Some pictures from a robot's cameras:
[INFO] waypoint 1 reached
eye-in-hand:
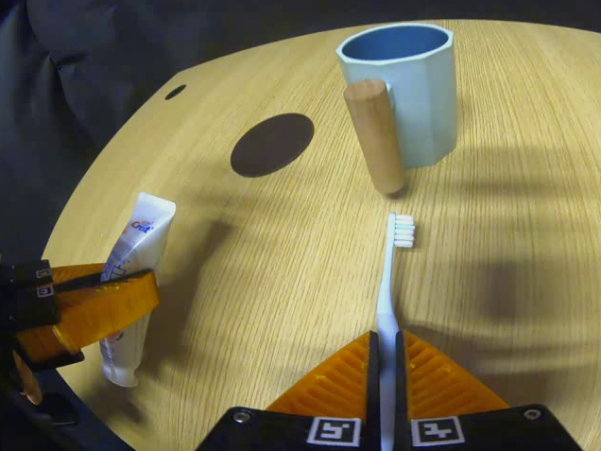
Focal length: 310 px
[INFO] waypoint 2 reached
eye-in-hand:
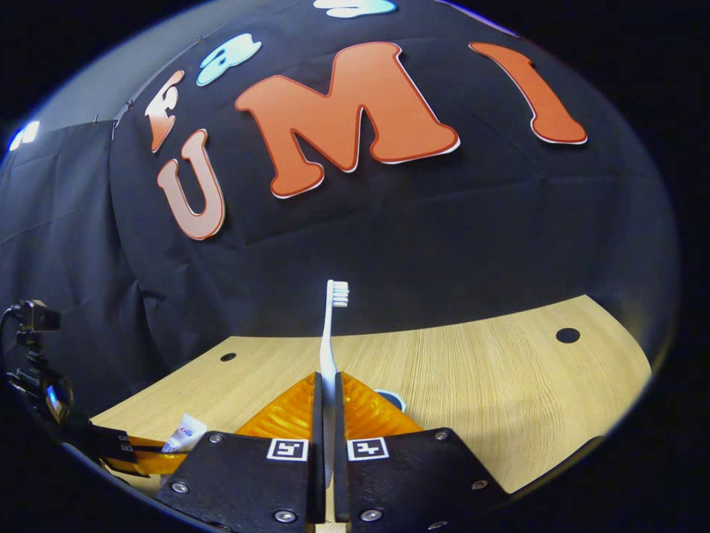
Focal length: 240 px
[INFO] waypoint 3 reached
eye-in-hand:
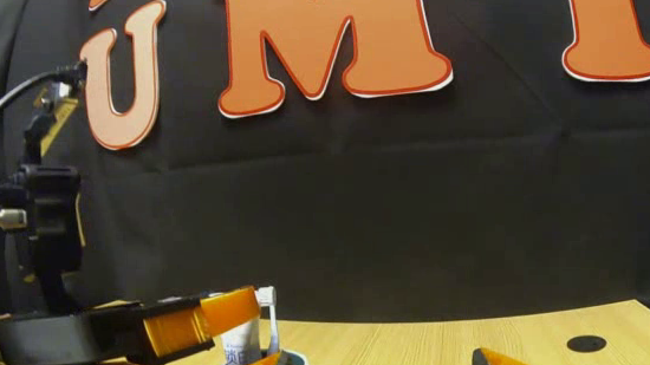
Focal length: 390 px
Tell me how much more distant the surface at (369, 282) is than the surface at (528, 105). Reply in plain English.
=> The distance from the camera to the surface at (369, 282) minus the distance to the surface at (528, 105) comes out to 140 millimeters.
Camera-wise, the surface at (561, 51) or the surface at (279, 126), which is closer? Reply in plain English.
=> Looking at the surface at (561, 51) and the surface at (279, 126), what sits nearer the lens is the surface at (561, 51).
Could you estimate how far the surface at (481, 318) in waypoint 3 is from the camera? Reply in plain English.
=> The range from the camera to the surface at (481, 318) in waypoint 3 is 533 millimeters.
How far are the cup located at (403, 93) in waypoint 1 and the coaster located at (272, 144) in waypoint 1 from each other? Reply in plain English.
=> The real-world distance between the cup located at (403, 93) in waypoint 1 and the coaster located at (272, 144) in waypoint 1 is approximately 172 millimeters.
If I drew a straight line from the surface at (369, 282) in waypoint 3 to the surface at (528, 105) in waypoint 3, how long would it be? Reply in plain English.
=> From the surface at (369, 282) in waypoint 3 to the surface at (528, 105) in waypoint 3 it is 391 millimeters.
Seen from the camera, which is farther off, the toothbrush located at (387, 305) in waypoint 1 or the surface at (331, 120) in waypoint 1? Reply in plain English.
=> Measured from the camera, the farther of the toothbrush located at (387, 305) in waypoint 1 and the surface at (331, 120) in waypoint 1 is the surface at (331, 120) in waypoint 1.
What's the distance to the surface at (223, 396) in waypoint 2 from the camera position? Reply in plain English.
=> The surface at (223, 396) in waypoint 2 lies at roughly 402 millimeters from the camera.
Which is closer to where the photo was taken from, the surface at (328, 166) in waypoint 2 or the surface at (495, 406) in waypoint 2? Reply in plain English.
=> From the camera's viewpoint, the closer of the surface at (328, 166) in waypoint 2 and the surface at (495, 406) in waypoint 2 is the surface at (495, 406) in waypoint 2.
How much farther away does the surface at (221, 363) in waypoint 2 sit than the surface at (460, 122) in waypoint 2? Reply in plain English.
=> The front-to-back separation from the surface at (460, 122) in waypoint 2 back to the surface at (221, 363) in waypoint 2 is 279 millimeters.
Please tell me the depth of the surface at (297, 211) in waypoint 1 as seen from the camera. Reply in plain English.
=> The surface at (297, 211) in waypoint 1 appears at a camera distance of 238 millimeters.
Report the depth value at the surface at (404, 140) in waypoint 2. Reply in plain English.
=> The z-distance from the camera to the surface at (404, 140) in waypoint 2 is 346 millimeters.
